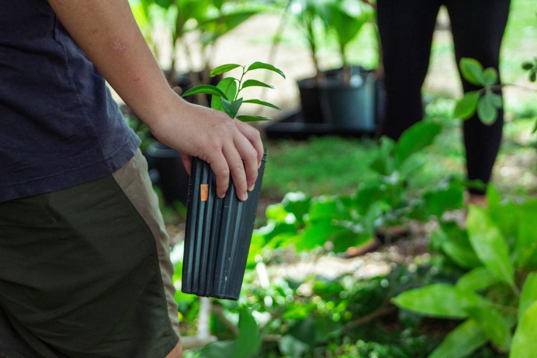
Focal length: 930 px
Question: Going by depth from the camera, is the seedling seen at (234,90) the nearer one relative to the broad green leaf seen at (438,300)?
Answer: Yep.

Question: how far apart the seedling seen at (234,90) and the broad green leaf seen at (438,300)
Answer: Approximately 25.4 in.

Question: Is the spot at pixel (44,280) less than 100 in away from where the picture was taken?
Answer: Yep.

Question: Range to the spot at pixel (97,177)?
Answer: Approximately 44.5 in.

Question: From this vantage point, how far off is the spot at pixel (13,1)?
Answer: Approximately 41.9 in.

